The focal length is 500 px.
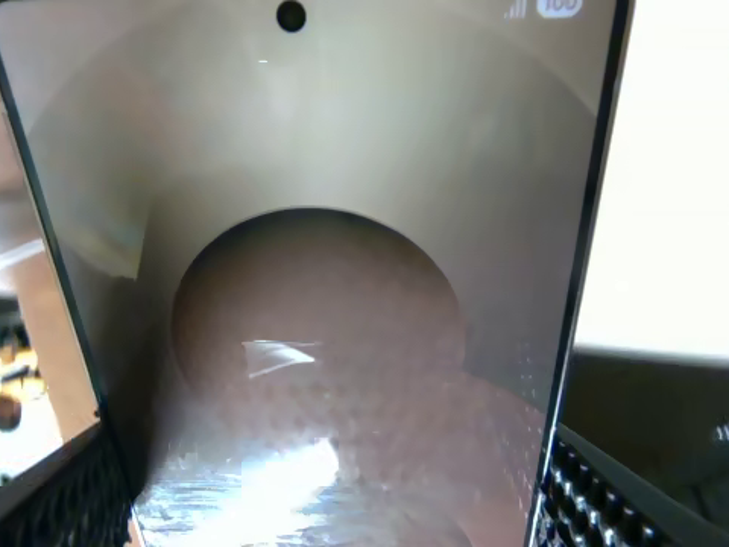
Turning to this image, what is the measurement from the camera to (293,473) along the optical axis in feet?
0.299

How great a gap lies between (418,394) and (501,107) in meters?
0.049

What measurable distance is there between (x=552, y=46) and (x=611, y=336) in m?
0.663

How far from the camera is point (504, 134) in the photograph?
0.071 m

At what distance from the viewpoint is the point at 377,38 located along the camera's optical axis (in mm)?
64

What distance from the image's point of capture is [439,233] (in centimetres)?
7.7

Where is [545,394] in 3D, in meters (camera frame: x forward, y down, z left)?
(0.087, 0.021, -0.032)

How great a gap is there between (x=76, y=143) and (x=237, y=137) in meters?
0.024

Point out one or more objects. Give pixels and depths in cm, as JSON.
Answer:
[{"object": "phone", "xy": [310, 306], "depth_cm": 8.1}]

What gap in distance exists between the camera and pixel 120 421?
8.7cm

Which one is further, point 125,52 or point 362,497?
point 362,497

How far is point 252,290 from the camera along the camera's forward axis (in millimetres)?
80

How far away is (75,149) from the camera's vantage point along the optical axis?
0.231ft

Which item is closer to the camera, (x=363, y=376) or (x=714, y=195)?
(x=363, y=376)

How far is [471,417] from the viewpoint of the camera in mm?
89

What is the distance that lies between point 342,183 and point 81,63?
0.039 meters

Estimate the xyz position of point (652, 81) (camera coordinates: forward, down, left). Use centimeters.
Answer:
(46.7, -17.8, -26.7)
